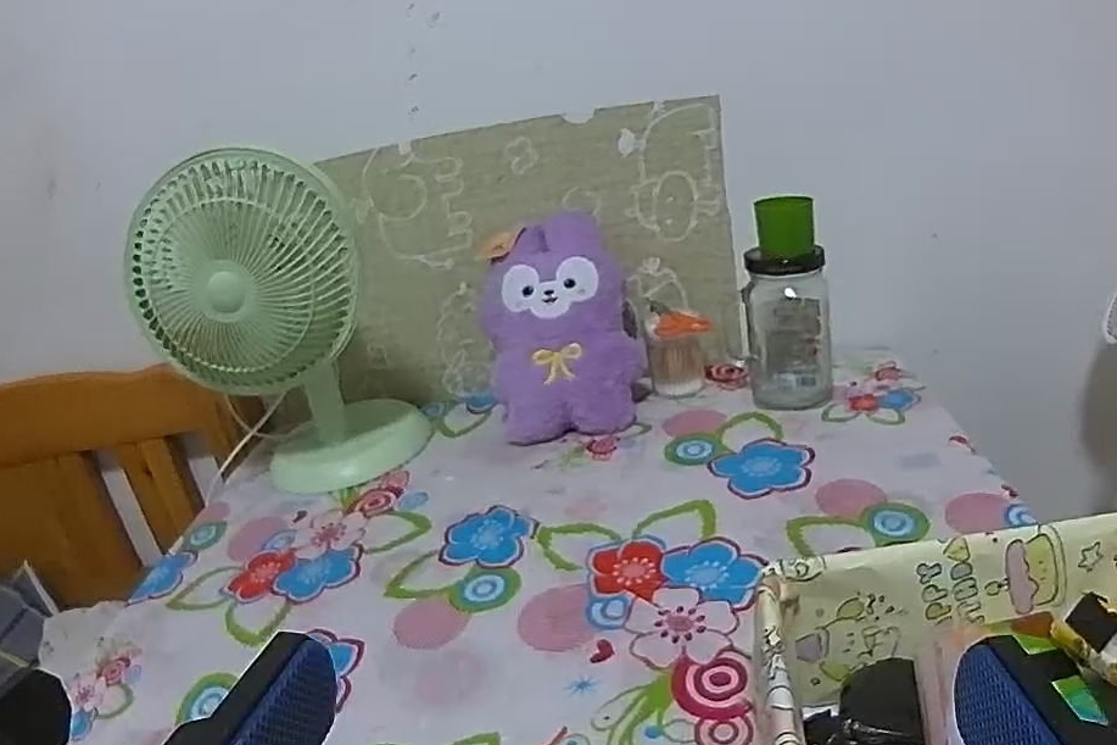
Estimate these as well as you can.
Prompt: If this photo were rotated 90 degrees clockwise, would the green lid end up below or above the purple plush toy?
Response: below

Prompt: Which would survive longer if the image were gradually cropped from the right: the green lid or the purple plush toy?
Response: the purple plush toy

